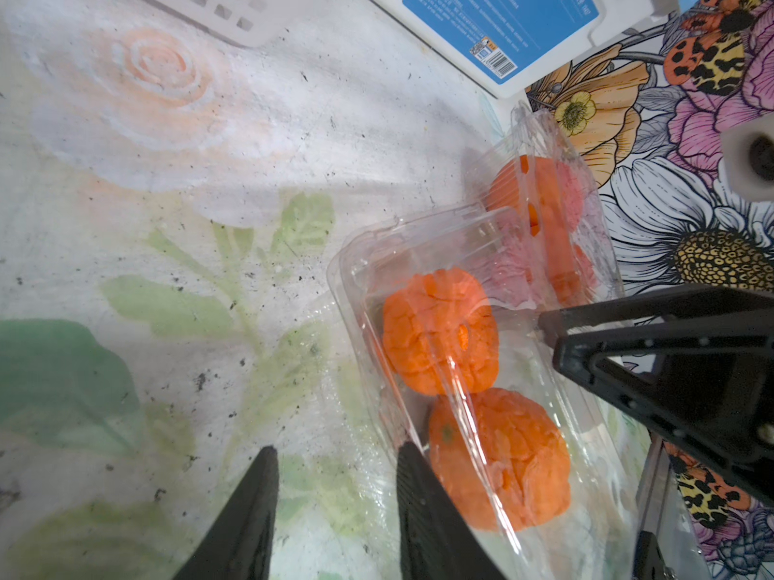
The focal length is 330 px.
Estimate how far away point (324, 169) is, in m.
0.185
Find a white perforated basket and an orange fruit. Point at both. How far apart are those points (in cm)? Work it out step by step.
White perforated basket: pixel (246, 22), depth ~ 15.2 cm
Orange fruit: pixel (440, 309), depth ~ 15.8 cm
Difference across the image ~ 15.5 cm
Depth difference = 15.8 - 15.2 = 0.6 cm
Distance = sqrt(difference across the image**2 + depth difference**2) = sqrt(15.5**2 + 0.6**2) = 15.5 cm
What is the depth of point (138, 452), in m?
0.103
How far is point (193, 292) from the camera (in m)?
0.125
